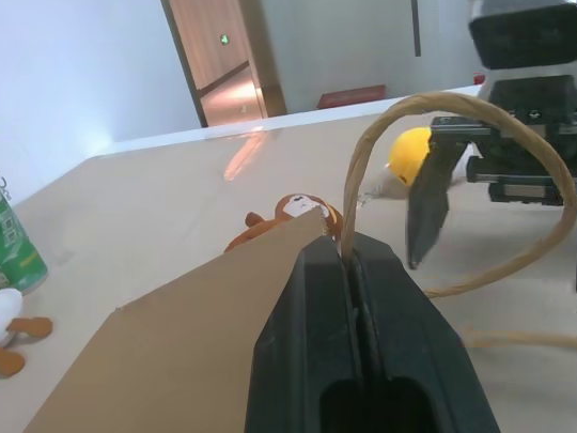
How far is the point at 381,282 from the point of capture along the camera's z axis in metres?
0.071

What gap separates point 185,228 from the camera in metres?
0.464

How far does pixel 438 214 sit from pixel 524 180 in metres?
0.048

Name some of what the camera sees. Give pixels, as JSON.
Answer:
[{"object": "cord handle", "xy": [463, 105]}]

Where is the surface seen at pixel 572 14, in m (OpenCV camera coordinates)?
(0.103, -0.073, 0.149)

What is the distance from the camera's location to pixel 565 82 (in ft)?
0.576

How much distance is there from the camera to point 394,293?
0.069 meters

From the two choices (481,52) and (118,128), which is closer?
(481,52)

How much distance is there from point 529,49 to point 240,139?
1.948 ft

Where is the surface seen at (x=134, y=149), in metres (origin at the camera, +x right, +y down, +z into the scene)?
(-0.302, -0.132, 0.835)

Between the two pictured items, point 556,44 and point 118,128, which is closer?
point 556,44

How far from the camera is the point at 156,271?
400 mm

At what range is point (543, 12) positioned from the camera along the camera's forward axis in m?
0.151

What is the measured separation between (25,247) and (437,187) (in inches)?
15.66

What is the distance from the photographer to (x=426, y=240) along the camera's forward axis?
205mm

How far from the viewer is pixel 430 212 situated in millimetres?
207

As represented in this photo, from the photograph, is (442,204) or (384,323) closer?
(384,323)
